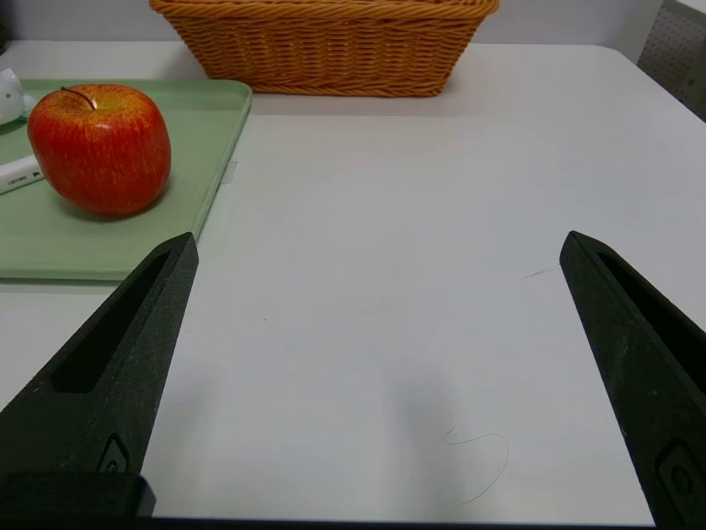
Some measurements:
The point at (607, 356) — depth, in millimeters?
97

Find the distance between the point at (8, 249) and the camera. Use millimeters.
278

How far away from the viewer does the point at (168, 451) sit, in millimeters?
191

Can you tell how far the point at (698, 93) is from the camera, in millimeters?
840

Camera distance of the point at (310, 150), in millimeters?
376

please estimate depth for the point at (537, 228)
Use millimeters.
307

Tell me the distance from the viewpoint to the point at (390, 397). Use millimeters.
213

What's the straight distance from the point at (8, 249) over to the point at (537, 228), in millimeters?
326

